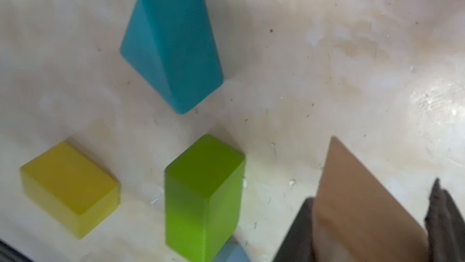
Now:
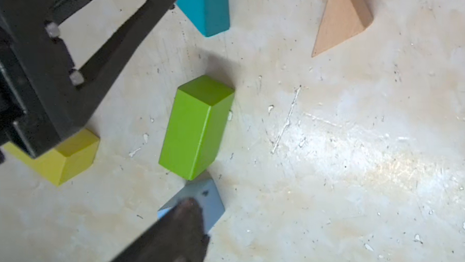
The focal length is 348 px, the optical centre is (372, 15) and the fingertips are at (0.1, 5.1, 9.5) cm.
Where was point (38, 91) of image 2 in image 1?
out of view
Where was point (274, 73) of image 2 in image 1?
[290, 142]
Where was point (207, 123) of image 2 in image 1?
[207, 215]
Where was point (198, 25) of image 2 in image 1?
[169, 102]
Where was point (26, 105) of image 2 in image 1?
out of view
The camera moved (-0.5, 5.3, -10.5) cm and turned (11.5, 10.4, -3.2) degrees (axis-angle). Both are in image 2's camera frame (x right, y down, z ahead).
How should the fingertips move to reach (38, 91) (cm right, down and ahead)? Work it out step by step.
Same point in image 1: out of view, so can't triangulate
Depth by eye ~ 13.2 cm
Right of the camera ~ -12.7 cm
Down from the camera ~ 2.7 cm
From the fingertips = (right, down, depth) - fingertips = (-12.7, 2.7, 13.2) - (0.1, 5.1, 9.5) = (-12.8, -2.4, 3.7) cm
Would closing now pinch that exact spot? no
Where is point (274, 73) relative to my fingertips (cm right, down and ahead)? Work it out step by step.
Same point in image 1: (290, 142)
Lens distortion: small
With the camera's turn undone = (290, 142) rotated by (-11.5, -10.4, 3.2) degrees = (196, 234)
Parallax in y = 234 - 73 = 161 px
Pixels from centre = 234 - 15 = 219 px
Depth = (focal length * move down - pixels from centre * move ahead) / parallax = (348 * 5.3 - 219 * (-10.5)) / 161 = (1844.4 - (-2299.5)) / 161 = 4143.9 / 161 = 25.7 cm
Right of the camera ~ -7.2 cm
Down from the camera ~ 4.0 cm
From the fingertips = (right, down, depth) - fingertips = (-7.2, 4.0, 25.7) - (0.1, 5.1, 9.5) = (-7.3, -1.1, 16.2) cm
Would closing now pinch that exact spot? no
